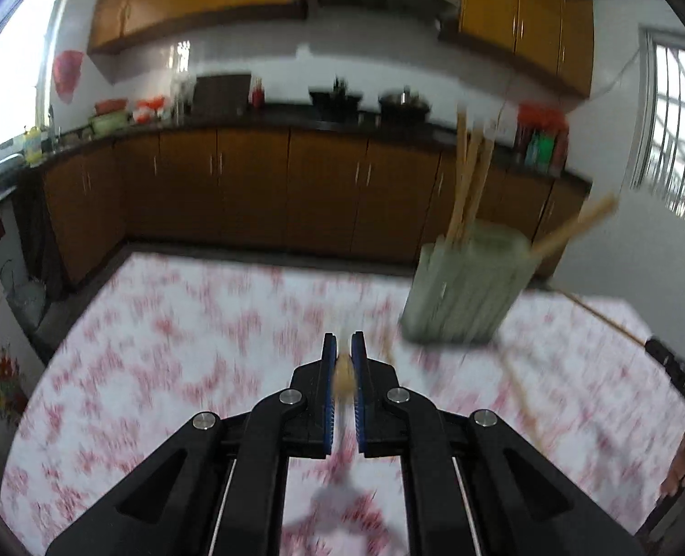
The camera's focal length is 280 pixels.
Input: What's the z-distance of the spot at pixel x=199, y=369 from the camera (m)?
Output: about 0.258m
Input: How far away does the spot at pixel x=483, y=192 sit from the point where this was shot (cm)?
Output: about 134.2cm
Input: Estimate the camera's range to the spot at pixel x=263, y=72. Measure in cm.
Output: about 141.1cm
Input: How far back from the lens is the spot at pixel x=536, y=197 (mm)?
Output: about 1331mm
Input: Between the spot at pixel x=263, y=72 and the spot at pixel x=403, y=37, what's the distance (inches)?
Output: about 37.2in
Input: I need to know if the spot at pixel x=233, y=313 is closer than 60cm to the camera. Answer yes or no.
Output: yes
